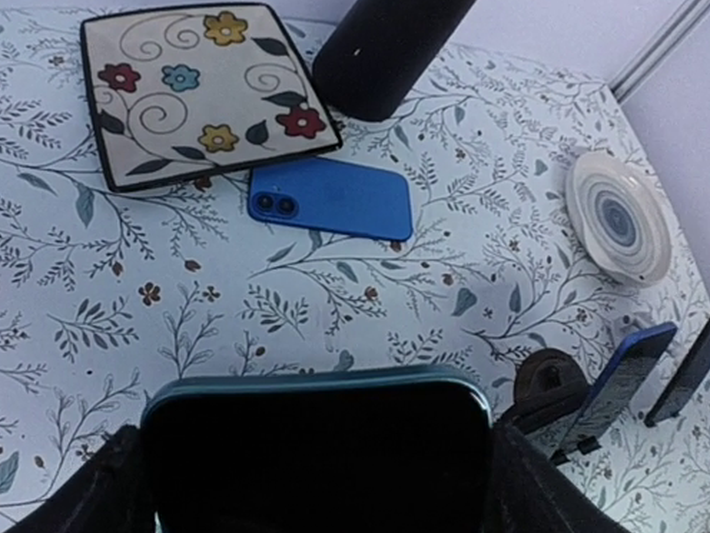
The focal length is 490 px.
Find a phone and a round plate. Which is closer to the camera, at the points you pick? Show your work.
Phone: at (317, 194), depth: about 41.8 cm
Round plate: at (613, 205), depth: about 53.7 cm
Comparison: 41.8 < 53.7
Answer: phone
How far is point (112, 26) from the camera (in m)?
0.437
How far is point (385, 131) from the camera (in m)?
0.490
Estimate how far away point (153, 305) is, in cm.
33.6
